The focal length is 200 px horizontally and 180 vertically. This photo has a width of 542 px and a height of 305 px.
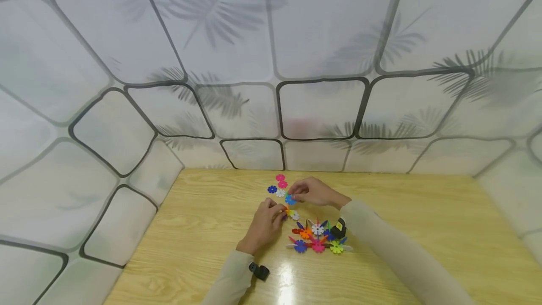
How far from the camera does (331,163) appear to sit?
2.135 feet

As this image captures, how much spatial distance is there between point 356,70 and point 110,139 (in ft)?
1.84

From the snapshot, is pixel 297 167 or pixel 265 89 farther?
pixel 297 167

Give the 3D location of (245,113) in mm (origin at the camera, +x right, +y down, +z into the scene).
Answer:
(-63, -108, 520)

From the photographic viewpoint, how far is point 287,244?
21.27 inches

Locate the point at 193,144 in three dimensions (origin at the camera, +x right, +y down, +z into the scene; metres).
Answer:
(-0.246, -0.028, 0.655)

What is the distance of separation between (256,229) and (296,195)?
0.481 ft

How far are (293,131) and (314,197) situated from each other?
0.20 metres

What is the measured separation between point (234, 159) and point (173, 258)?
1.156ft

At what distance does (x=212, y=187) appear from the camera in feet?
2.33

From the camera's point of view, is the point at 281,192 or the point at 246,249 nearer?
the point at 246,249

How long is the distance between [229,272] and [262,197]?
26.1cm

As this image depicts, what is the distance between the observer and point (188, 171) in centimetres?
77.1

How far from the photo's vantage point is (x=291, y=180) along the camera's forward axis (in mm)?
692

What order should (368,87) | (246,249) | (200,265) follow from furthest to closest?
(200,265), (246,249), (368,87)

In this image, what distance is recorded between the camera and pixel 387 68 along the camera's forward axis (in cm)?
39.3

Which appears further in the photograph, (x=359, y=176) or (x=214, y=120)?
(x=359, y=176)

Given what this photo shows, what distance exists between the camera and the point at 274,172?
724 mm

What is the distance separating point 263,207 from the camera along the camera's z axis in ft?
1.81

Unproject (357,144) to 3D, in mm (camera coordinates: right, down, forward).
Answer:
(246, -23, 572)

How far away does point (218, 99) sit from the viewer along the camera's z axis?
489mm

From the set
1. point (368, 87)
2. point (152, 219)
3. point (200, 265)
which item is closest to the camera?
point (368, 87)

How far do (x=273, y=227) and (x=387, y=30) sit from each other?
0.51 m
